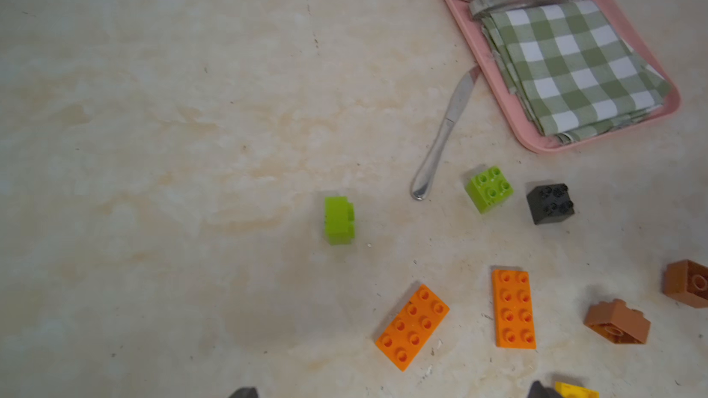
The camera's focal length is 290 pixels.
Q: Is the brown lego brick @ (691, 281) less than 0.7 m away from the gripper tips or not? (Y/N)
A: Y
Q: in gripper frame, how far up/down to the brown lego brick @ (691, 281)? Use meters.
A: down: 0.063 m
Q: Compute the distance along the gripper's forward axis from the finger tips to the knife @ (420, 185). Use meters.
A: 0.215 m
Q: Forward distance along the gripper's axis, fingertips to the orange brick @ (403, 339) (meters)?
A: 0.111 m
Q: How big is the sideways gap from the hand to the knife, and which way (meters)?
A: right: 0.035 m
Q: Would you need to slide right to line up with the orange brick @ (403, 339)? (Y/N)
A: Y
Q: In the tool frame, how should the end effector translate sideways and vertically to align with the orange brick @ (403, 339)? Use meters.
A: right: 0.014 m / down: 0.090 m
